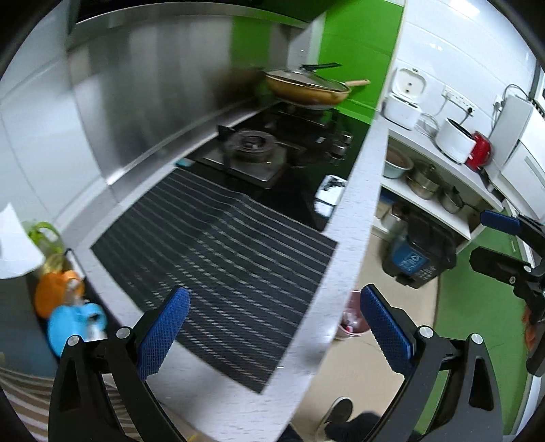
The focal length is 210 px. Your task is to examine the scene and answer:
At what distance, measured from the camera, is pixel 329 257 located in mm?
372

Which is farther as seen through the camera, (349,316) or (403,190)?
(403,190)

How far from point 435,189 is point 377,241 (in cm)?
57.5

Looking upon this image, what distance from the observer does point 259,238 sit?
38.3 cm

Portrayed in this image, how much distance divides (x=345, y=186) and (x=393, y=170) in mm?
825

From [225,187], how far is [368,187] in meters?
0.365

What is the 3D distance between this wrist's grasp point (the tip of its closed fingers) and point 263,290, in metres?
0.203

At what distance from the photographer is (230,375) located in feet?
0.777

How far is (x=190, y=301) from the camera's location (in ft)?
0.978

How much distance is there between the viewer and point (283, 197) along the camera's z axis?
44.9 centimetres

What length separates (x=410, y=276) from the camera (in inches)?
44.59

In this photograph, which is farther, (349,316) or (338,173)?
(349,316)

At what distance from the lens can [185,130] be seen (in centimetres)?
50.9

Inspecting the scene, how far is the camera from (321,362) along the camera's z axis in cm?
25.9

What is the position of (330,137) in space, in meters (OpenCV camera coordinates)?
(0.191, -0.320, 0.651)

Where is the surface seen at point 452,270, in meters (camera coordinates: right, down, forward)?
(1.289, 0.291, 1.087)

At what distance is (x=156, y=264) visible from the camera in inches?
12.89

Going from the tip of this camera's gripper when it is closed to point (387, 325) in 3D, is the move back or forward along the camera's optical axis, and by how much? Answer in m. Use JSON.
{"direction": "back", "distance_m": 0.055}

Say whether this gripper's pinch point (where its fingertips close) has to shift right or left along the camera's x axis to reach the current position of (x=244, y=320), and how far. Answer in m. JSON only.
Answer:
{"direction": "left", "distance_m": 0.044}

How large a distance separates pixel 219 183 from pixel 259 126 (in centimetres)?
31.7

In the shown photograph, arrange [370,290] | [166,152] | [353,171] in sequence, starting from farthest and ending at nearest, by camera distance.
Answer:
[353,171] > [166,152] > [370,290]

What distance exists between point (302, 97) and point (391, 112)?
26.03 inches

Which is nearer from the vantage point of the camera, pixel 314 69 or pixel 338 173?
pixel 338 173

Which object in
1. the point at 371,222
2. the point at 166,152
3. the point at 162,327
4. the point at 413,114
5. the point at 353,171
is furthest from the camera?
the point at 413,114

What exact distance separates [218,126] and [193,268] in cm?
40.4

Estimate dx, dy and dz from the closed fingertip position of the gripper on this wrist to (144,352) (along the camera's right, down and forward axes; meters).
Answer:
(-0.049, 0.011, -0.073)

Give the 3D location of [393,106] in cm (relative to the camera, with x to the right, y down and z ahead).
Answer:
(64.6, -67.2, 85.4)
